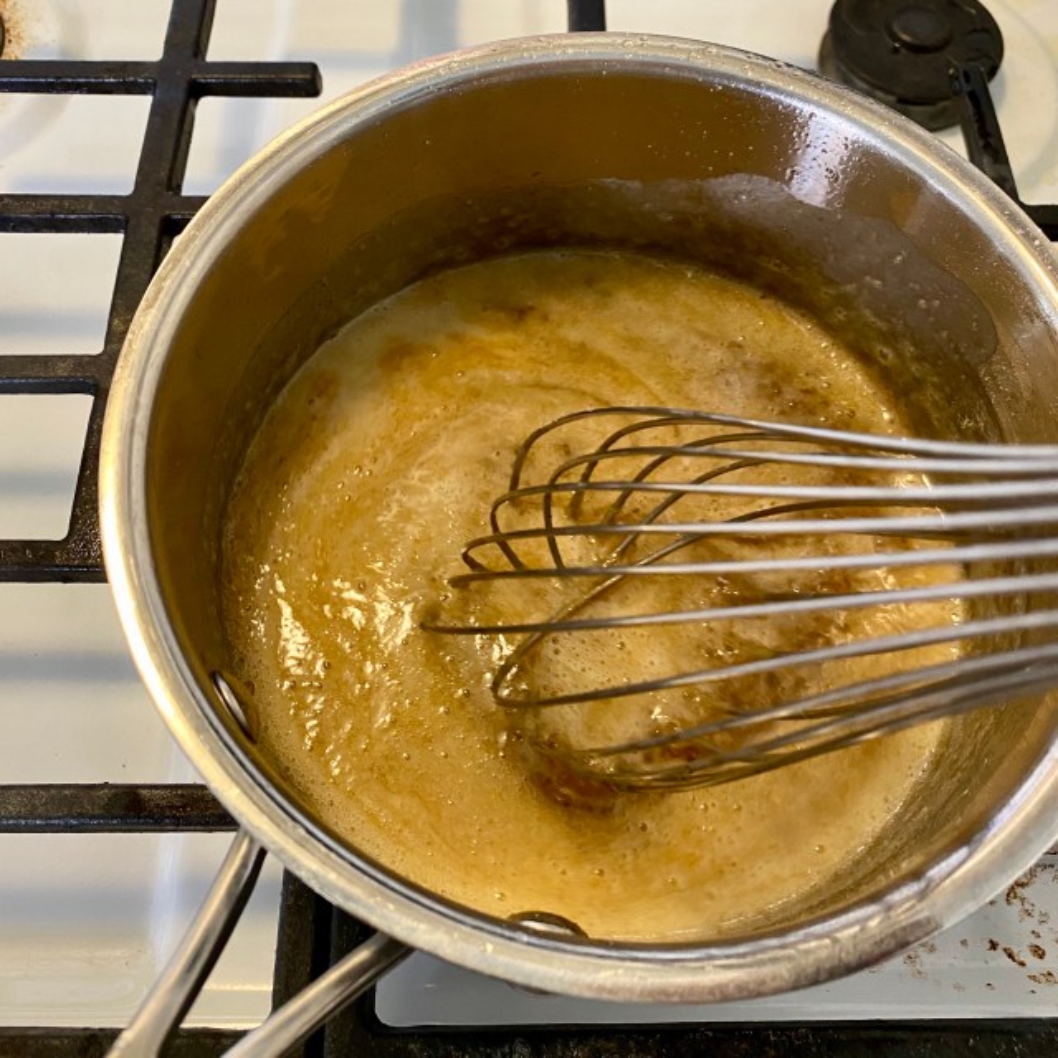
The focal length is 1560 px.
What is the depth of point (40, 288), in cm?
43.1
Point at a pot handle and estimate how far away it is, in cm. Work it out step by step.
Location: (209, 949)
Edges: (119, 1035), (404, 946)
Size in the image = √((404 - 119)² + (1035 - 946)²) = 299 px
Physical size ≈ 5.5 cm
Distance from the camera = focal length · physical size / size in the image = 1560 · 5.5 / 299 = 28.7 cm
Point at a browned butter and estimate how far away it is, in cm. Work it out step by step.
Location: (404, 534)
Edges: (438, 276), (602, 936)
Size in the image = √((602 - 438)² + (936 - 276)²) = 680 px
Physical size ≈ 17.5 cm
Distance from the camera = focal length · physical size / size in the image = 1560 · 17.5 / 680 = 40.1 cm
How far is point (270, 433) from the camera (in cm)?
42.0
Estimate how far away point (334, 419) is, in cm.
42.6
